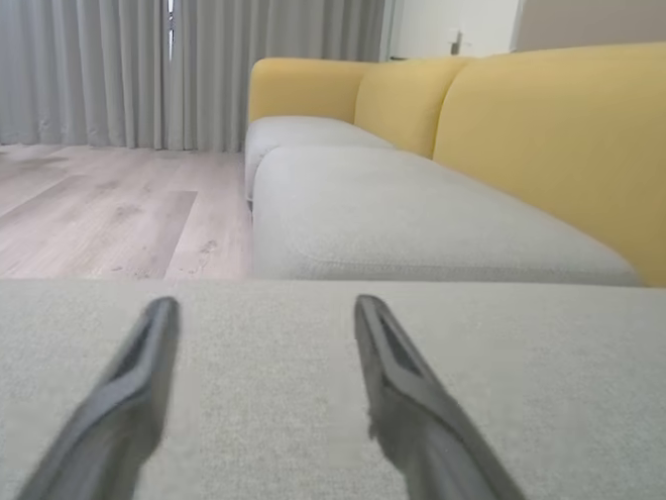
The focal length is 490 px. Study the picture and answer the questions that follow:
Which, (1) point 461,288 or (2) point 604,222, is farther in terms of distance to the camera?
(2) point 604,222

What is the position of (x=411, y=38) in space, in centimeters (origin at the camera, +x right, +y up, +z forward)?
(43.9, 121.1, 295.7)

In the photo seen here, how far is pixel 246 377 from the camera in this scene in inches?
12.27

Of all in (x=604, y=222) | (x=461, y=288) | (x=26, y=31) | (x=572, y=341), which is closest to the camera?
(x=572, y=341)

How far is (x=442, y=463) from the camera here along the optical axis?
0.07 m

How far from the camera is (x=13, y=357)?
12.16 inches

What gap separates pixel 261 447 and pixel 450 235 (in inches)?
22.47

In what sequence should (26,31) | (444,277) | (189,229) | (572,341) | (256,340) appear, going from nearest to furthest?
(256,340), (572,341), (444,277), (189,229), (26,31)

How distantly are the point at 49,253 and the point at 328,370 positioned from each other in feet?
4.72

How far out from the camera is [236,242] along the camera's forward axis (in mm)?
1709

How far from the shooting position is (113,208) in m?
1.98

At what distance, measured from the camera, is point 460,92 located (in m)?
1.58

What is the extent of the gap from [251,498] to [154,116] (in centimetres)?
365.6

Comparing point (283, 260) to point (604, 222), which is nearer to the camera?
point (283, 260)

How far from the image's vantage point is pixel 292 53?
11.551ft

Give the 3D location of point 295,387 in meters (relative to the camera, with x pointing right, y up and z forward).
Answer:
(-0.024, -0.087, 0.309)

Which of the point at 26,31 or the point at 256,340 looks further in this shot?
the point at 26,31

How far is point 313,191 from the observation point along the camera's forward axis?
3.193ft

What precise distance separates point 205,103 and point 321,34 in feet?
3.10

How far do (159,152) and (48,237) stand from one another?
1967mm

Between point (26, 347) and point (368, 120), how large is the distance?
2343mm

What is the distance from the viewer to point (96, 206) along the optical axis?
198.5 centimetres

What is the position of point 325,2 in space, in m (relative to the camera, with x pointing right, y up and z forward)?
(-0.059, 1.697, 3.457)
